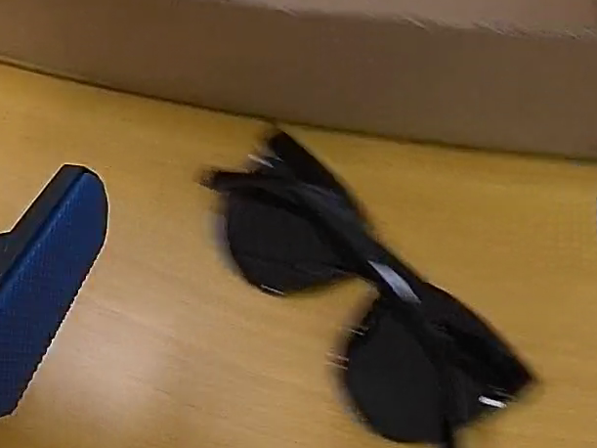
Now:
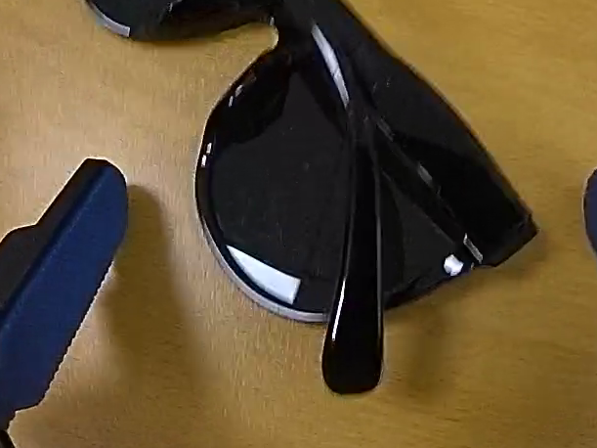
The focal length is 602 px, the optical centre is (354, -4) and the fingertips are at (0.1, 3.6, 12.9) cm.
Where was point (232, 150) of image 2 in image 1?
[357, 357]
